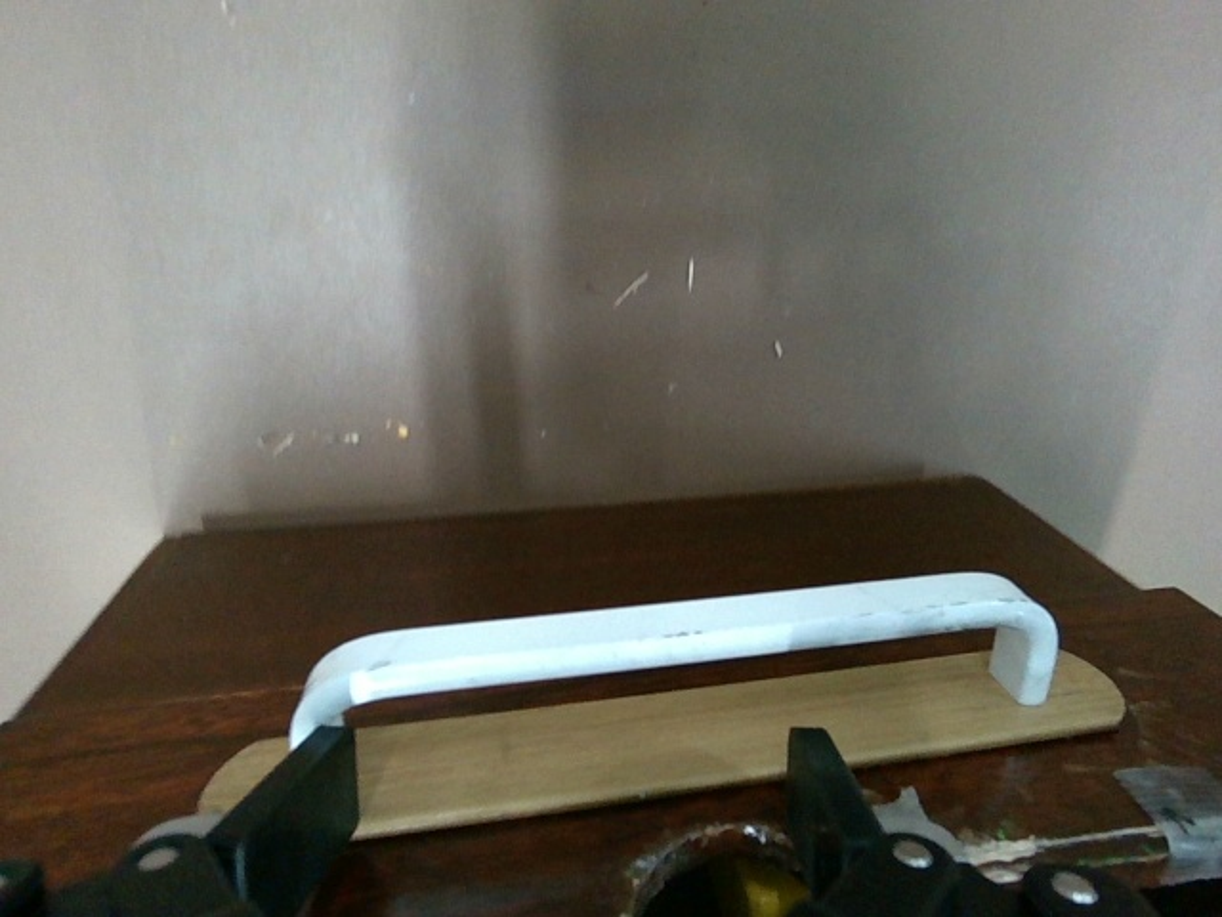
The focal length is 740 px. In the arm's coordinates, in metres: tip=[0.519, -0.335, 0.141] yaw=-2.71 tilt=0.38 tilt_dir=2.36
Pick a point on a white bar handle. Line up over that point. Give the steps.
White bar handle: at (669, 631)
Going straight down, the gripper lands at: (570, 746)
Offset right in the picture ≈ 0.023 m
Offset up in the picture ≈ 0.027 m
Picture right, in the arm's axes = (cos(yaw), sin(yaw)) = (cos(-2.71), sin(-2.71)) = (-0.908, -0.418)
Picture up, in the arm's axes = (-sin(yaw), cos(yaw)) = (0.418, -0.908)
Move = offset right × picture right + offset up × picture up = 0.023 × (-0.908, -0.418) + 0.027 × (0.418, -0.908) = (-0.010, -0.034) m
Target = tip + move = (0.519, -0.335) + (-0.010, -0.034) = (0.509, -0.369) m
Distance to move = √((-0.010)² + (-0.034)²) = 0.035 m
Lined up already (within 0.02 m)? 0.035 ≥ 0.02, so no
